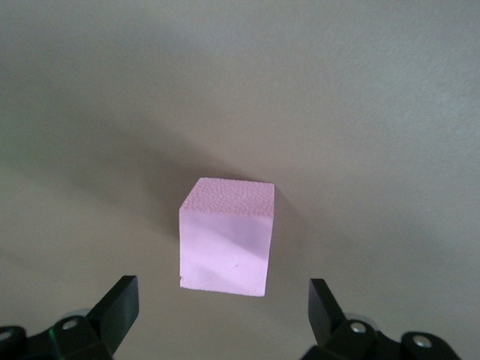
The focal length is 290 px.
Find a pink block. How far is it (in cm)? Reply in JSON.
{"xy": [226, 214], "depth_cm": 17.6}
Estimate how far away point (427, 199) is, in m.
0.221
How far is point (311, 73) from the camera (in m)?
0.197
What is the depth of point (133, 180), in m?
0.243
